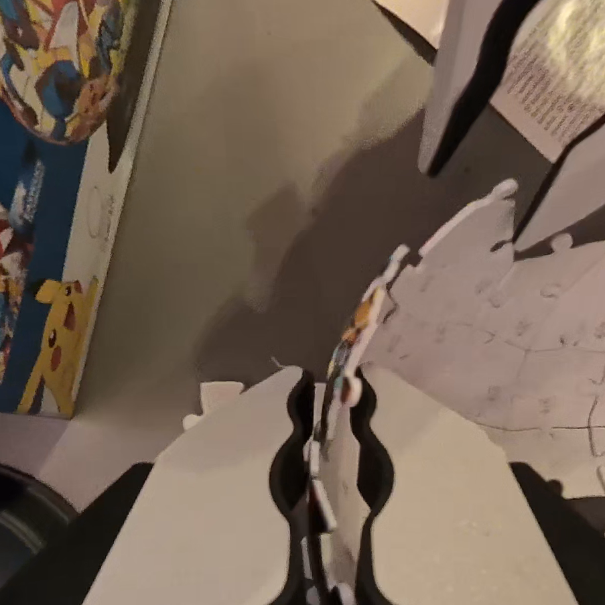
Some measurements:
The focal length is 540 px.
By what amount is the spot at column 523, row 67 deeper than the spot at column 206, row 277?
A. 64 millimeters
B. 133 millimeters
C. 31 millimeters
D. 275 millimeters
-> C
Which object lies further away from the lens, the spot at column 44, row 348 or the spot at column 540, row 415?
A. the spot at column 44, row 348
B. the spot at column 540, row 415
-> B
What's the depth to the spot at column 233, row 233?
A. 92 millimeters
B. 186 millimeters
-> B
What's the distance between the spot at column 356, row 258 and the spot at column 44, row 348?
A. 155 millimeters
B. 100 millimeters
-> B
